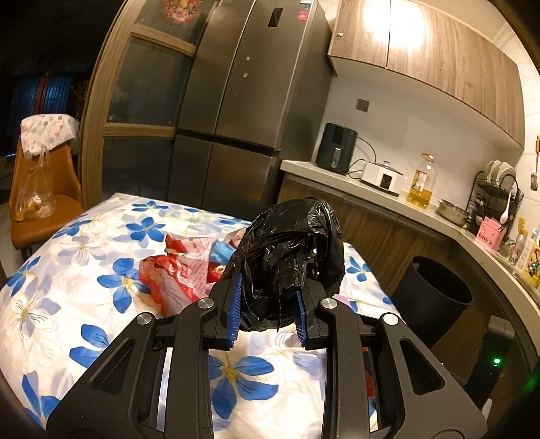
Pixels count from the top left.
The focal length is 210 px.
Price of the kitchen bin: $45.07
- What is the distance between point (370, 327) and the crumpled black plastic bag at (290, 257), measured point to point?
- Approx. 2.1 inches.
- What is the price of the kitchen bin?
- The kitchen bin's price is $45.07.
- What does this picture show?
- A two-jaw gripper holds a crumpled black plastic bag over a table with a floral cloth in a kitchen, with a counter and a tall fridge behind.
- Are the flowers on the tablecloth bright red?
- No, they're blue.
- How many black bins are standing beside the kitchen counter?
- There is one black bin.
